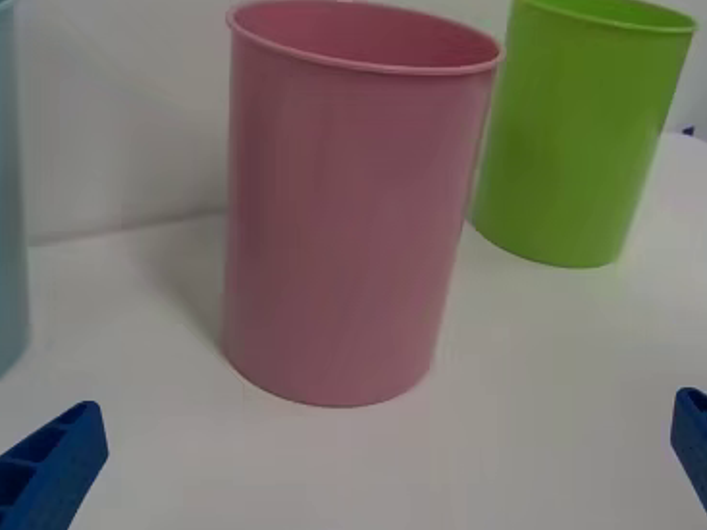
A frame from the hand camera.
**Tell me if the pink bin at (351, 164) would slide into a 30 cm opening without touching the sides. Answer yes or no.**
Yes

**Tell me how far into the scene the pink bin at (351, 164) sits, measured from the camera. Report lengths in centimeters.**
Approximately 39.6 cm.

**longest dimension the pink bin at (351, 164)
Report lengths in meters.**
0.267 m or so.

